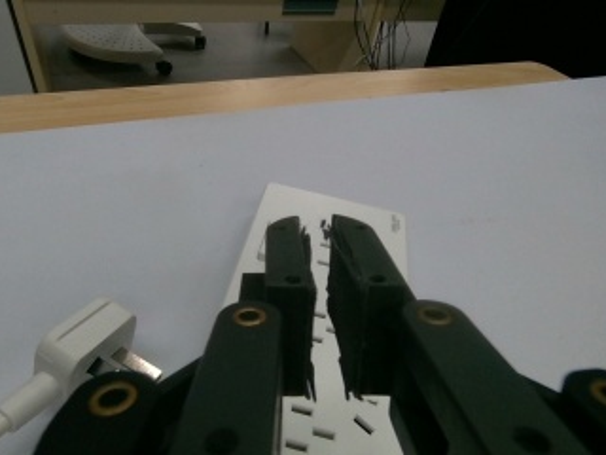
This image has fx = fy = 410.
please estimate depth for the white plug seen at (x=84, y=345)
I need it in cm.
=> 13.9 cm
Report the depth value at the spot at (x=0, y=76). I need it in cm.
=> 105.9 cm
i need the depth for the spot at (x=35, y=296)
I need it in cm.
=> 18.9 cm
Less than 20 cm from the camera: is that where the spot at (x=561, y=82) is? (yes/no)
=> No
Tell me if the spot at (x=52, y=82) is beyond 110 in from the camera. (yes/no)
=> No
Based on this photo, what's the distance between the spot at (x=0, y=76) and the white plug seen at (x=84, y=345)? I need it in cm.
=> 127.0 cm
